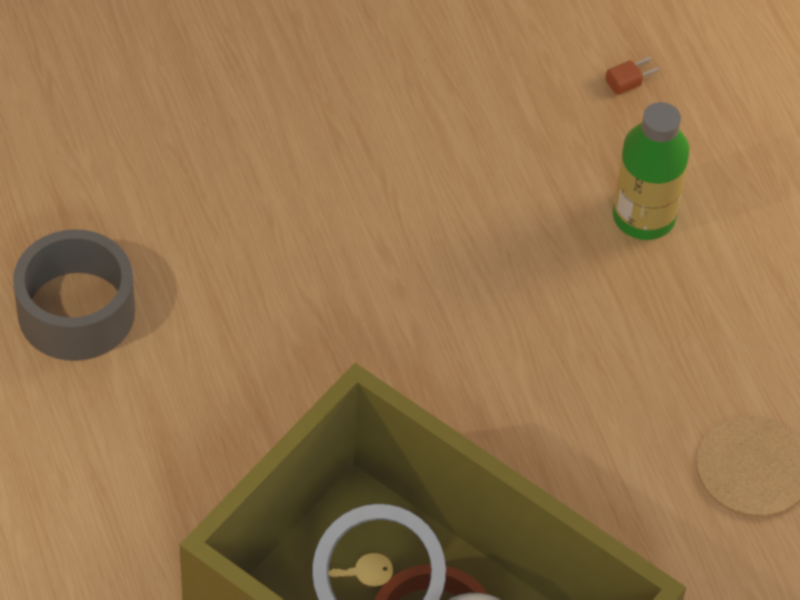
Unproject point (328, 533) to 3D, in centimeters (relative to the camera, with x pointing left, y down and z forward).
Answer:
(5.1, 16.8, 203.7)

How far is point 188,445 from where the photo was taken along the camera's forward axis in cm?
219.6

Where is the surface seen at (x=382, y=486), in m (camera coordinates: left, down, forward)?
(0.013, 0.143, 2.178)

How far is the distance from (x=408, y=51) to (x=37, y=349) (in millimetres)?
431

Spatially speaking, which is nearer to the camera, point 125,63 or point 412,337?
point 412,337

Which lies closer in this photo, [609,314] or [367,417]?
[367,417]

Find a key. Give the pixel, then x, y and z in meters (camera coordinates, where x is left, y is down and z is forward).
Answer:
(368, 571), at (0.024, 0.204, 2.131)

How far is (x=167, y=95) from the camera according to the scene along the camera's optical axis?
239.1cm

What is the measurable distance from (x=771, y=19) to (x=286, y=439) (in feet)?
2.190

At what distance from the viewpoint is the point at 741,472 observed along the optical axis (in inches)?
86.43

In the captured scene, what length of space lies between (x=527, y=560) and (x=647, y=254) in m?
0.329

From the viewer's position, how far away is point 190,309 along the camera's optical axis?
89.29 inches

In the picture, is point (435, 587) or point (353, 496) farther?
point (353, 496)

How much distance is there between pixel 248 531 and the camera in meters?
2.074

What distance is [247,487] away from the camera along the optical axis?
2.037 meters

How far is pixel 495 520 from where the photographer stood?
6.880ft

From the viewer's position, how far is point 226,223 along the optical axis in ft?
7.603

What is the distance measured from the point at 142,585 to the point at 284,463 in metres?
0.159
